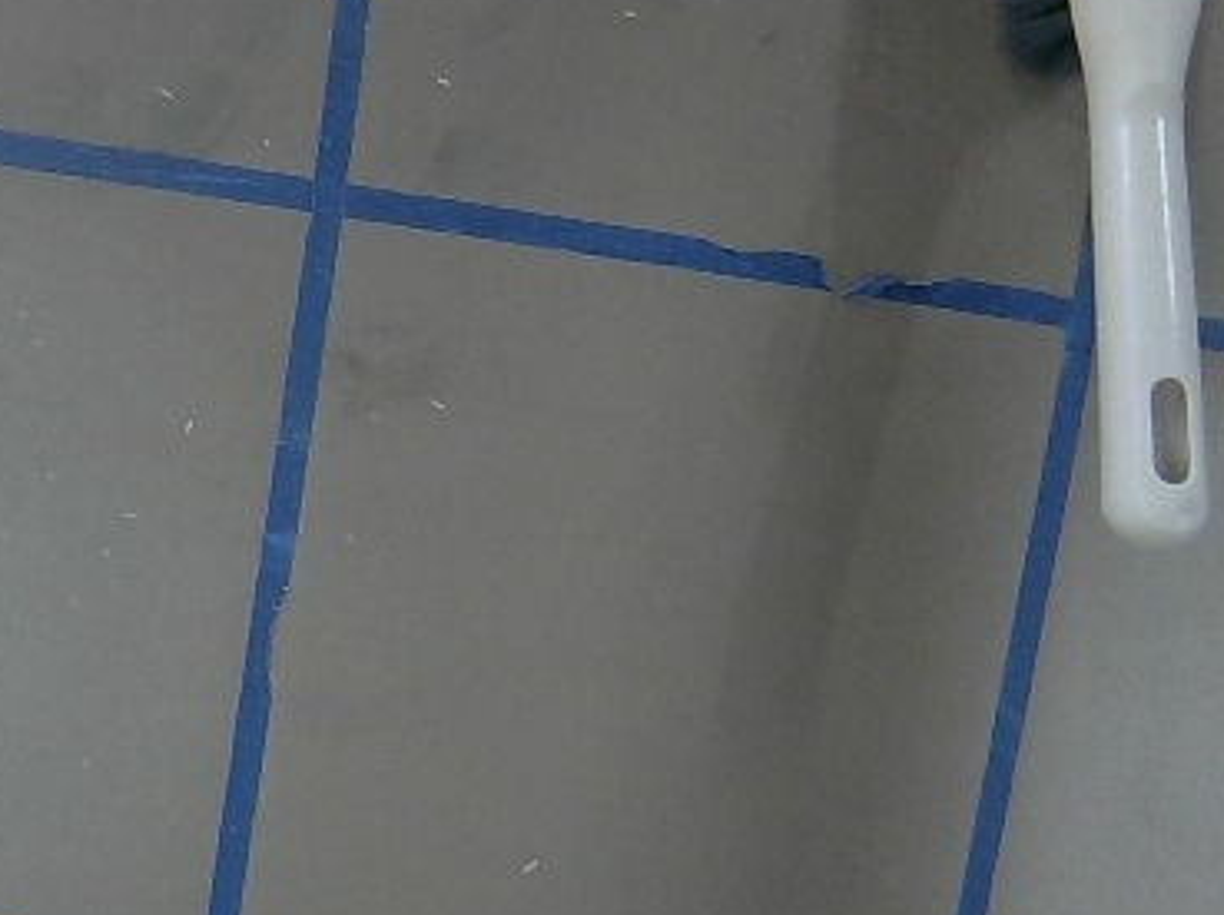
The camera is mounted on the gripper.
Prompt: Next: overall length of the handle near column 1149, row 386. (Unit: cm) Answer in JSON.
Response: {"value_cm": 12.0}

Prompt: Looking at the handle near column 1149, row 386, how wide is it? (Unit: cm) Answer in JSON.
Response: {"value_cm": 2.4}

